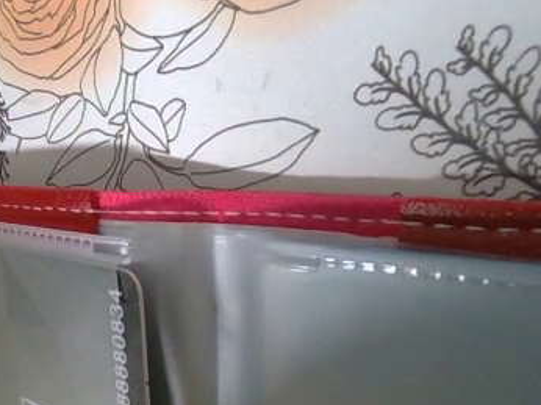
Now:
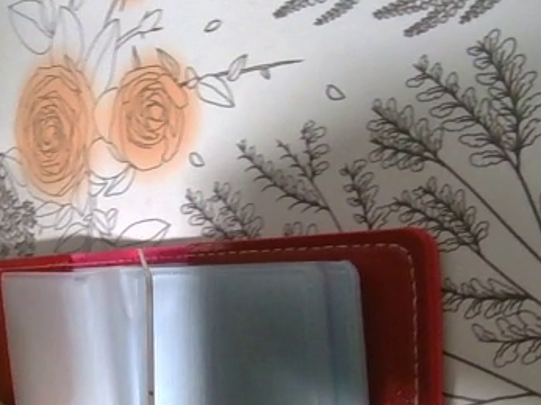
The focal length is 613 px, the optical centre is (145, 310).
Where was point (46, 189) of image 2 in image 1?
[28, 68]
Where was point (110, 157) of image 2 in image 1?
out of view
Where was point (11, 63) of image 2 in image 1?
out of view
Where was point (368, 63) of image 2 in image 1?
out of view
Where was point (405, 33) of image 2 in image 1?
out of view
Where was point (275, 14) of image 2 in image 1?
out of view
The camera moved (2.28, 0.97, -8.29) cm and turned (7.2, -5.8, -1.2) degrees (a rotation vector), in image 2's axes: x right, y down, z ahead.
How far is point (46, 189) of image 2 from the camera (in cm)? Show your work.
Match in image 1: (28, 68)
Lens distortion: small
Corrected for the turn = (28, 68) rotated by (-7.2, 5.8, 1.2) degrees = (99, 154)
Shift in x = 99 - 46 = 53 px
Pixels from centre = 99 - 145 = -46 px
Depth = (focal length * move right - pixels from centre * move ahead) / shift = (613 * 2.28 - (-46) * (-8.29)) / 53 = (1397.64 - 381.34) / 53 = 1016.3 / 53 = 19.2 cm
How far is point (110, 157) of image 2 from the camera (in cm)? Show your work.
Match in image 1: out of view, so can't triangulate
Depth: about 16.9 cm
